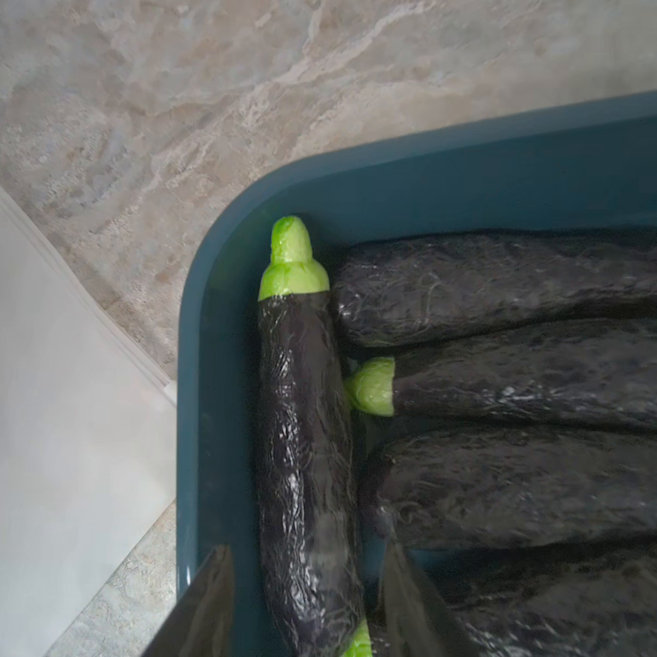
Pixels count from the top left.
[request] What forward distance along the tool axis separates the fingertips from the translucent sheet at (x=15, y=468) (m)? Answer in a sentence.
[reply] The translucent sheet at (x=15, y=468) lies ahead of the gripper tips, along the gripper axis, by 0.093 metres.
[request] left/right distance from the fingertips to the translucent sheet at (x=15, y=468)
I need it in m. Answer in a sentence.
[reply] The lateral shift required before the jaws line up with the translucent sheet at (x=15, y=468) is 0.165 metres to the left.
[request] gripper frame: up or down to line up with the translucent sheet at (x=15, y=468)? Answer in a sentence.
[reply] In the gripper's own frame, the vertical direction toward the translucent sheet at (x=15, y=468) is down.
